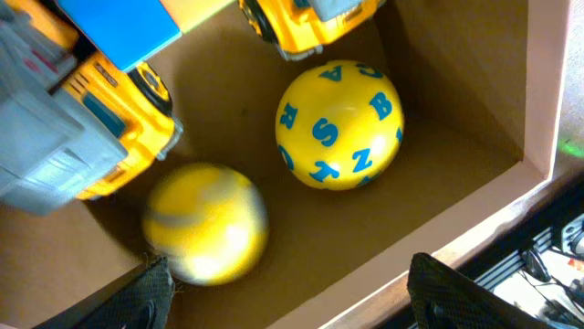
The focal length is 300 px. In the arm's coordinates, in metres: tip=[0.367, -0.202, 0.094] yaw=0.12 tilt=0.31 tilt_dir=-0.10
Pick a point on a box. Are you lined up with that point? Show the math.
Box: at (467, 54)
Spot straight below the gripper: (241, 141)
Gap right in the picture ≈ 0.088 m
Gap up in the picture ≈ 0.057 m
Picture right, in the arm's axes = (cos(yaw), sin(yaw)) = (cos(0.12), sin(0.12)) = (0.993, 0.120)
Picture up, in the arm's axes = (-sin(yaw), cos(yaw)) = (-0.120, 0.993)
Move = gap right × picture right + gap up × picture up = 0.088 × (0.993, 0.120) + 0.057 × (-0.120, 0.993) = (0.081, 0.067) m
Target = tip + move = (0.367, -0.202) + (0.081, 0.067) = (0.448, -0.135) m
Length of the move = √(0.081² + 0.067²) = 0.105 m
Lined up (within 0.02 m)? 0.105 ≥ 0.02, so no
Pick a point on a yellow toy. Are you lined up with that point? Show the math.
Yellow toy: at (339, 117)
Spot straight below the gripper: (241, 141)
Gap right in the picture ≈ 0.035 m
Gap up in the picture ≈ 0.032 m
Picture right, in the arm's axes = (cos(yaw), sin(yaw)) = (cos(0.12), sin(0.12)) = (0.993, 0.120)
Picture up, in the arm's axes = (-sin(yaw), cos(yaw)) = (-0.120, 0.993)
Move = gap right × picture right + gap up × picture up = 0.035 × (0.993, 0.120) + 0.032 × (-0.120, 0.993) = (0.031, 0.036) m
Target = tip + move = (0.367, -0.202) + (0.031, 0.036) = (0.398, -0.166) m
Length of the move = √(0.031² + 0.036²) = 0.048 m
Lined up (within 0.02 m)? 0.048 ≥ 0.02, so no
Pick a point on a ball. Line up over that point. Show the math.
Ball: at (205, 222)
Spot straight below the gripper: (241, 141)
Gap right in the picture ≈ -0.026 m
Gap up in the picture ≈ -0.013 m
Picture right, in the arm's axes = (cos(yaw), sin(yaw)) = (cos(0.12), sin(0.12)) = (0.993, 0.120)
Picture up, in the arm's axes = (-sin(yaw), cos(yaw)) = (-0.120, 0.993)
Move = gap right × picture right + gap up × picture up = -0.026 × (0.993, 0.120) + (-0.013) × (-0.120, 0.993) = (-0.024, -0.016) m
Target = tip + move = (0.367, -0.202) + (-0.024, -0.016) = (0.343, -0.218) m
Length of the move = √((-0.024)² + (-0.016)²) = 0.029 m
Already lined up (within 0.02 m)? 0.029 ≥ 0.02, so no
